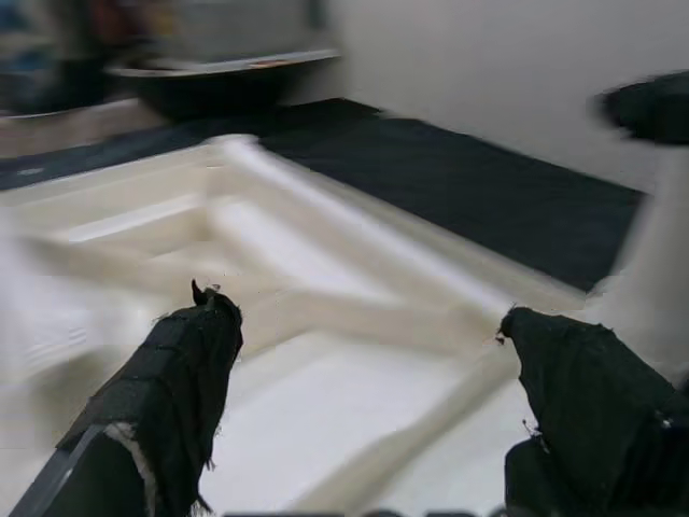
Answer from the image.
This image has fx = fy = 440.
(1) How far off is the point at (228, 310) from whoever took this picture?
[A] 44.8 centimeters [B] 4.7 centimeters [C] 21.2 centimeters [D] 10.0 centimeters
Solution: [D]
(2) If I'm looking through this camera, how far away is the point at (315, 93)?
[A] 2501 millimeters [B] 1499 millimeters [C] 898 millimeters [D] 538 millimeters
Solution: [C]
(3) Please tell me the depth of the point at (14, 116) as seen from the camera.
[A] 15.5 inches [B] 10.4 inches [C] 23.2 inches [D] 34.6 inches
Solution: [D]
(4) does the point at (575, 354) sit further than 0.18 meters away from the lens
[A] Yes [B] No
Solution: [B]
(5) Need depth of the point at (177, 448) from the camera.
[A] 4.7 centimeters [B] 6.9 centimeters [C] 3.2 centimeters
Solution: [B]
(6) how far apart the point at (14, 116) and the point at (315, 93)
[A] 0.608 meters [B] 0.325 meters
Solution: [A]
